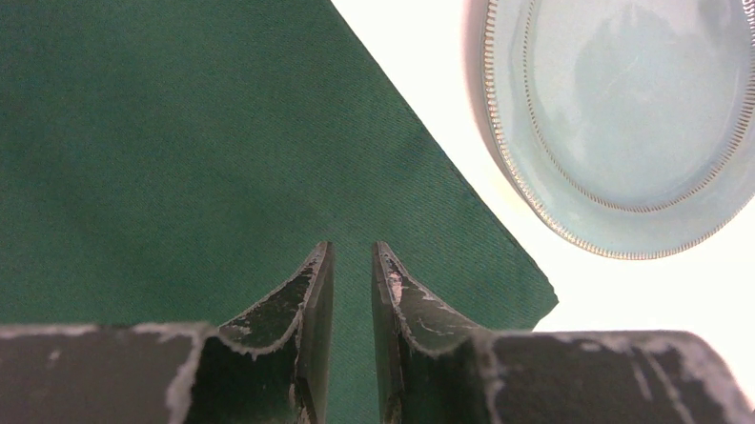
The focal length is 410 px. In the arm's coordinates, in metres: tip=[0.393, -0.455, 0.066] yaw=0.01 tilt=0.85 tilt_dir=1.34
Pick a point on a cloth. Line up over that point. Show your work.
Cloth: at (186, 132)
Going straight down, the gripper lands at: (329, 232)
Error right in the image: about -0.060 m
Error up in the image: about 0.043 m
Image right, in the arm's axes = (cos(yaw), sin(yaw)) = (cos(0.01), sin(0.01)) = (1.000, 0.010)
Image up, in the arm's axes = (-sin(yaw), cos(yaw)) = (-0.010, 1.000)
Move = error right * image right + error up * image up = -0.060 * (1.000, 0.010) + 0.043 * (-0.010, 1.000) = (-0.060, 0.042) m
Goal = tip + move = (0.393, -0.455) + (-0.060, 0.042) = (0.333, -0.413) m
Distance to move = sqrt((-0.060)^2 + 0.042^2) = 0.073 m
Already lined up (within 0.02 m)? 0.073 >= 0.02, so no
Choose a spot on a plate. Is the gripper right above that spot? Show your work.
Plate: at (619, 57)
Going straight down, the gripper lands at: (329, 232)
Error right in the image: about 0.157 m
Error up in the image: about 0.087 m
Image right, in the arm's axes = (cos(yaw), sin(yaw)) = (cos(0.01), sin(0.01)) = (1.000, 0.010)
Image up, in the arm's axes = (-sin(yaw), cos(yaw)) = (-0.010, 1.000)
Move = error right * image right + error up * image up = 0.157 * (1.000, 0.010) + 0.087 * (-0.010, 1.000) = (0.156, 0.089) m
Goal = tip + move = (0.393, -0.455) + (0.156, 0.089) = (0.549, -0.366) m
Distance to move = sqrt(0.156^2 + 0.089^2) = 0.180 m
Lined up (within 0.02 m)? 0.180 >= 0.02, so no
